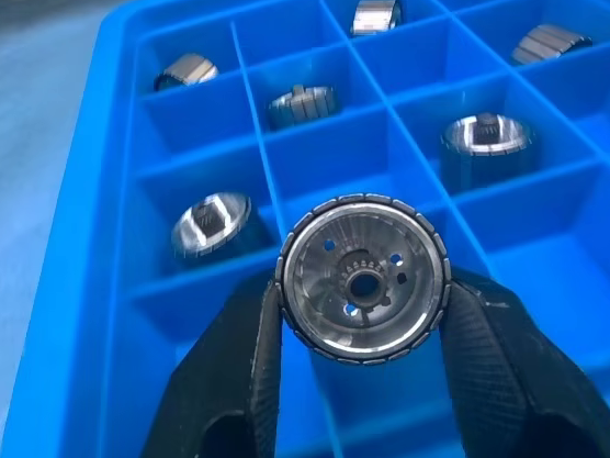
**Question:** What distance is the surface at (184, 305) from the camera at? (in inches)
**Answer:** approximately 5.3 in

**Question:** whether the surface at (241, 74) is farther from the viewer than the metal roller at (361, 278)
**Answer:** yes

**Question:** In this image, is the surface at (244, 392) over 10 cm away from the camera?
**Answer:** no

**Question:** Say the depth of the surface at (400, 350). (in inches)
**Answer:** approximately 3.6 in

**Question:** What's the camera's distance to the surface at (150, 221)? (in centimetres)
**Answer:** approximately 16.6 cm

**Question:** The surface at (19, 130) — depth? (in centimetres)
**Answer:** approximately 29.6 cm

